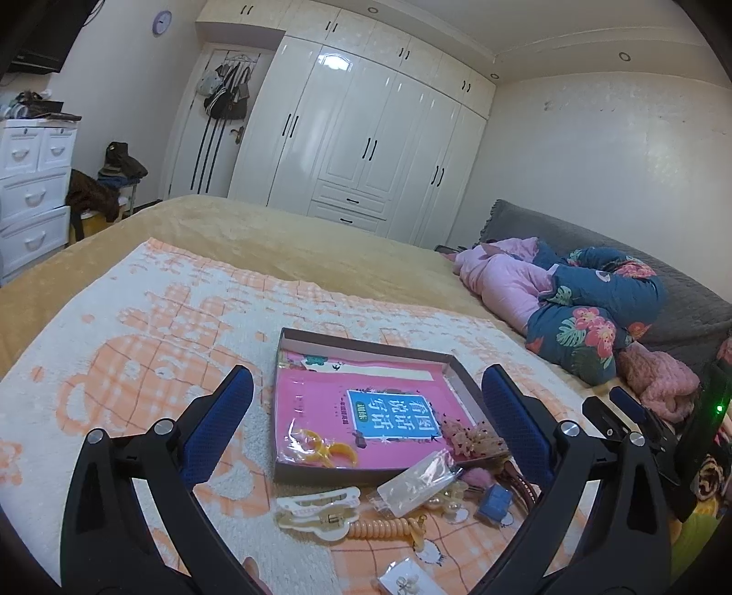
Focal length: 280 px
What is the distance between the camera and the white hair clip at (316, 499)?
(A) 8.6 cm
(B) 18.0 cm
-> B
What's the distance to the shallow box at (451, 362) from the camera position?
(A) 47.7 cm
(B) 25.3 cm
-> A
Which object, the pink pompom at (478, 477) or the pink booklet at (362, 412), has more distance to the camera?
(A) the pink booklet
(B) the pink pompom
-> A
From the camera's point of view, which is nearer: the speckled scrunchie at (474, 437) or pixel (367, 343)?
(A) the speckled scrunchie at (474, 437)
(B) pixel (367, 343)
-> A
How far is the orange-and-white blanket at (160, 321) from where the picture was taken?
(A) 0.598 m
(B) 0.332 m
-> B
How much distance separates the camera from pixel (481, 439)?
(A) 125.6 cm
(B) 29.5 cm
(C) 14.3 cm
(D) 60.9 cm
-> B
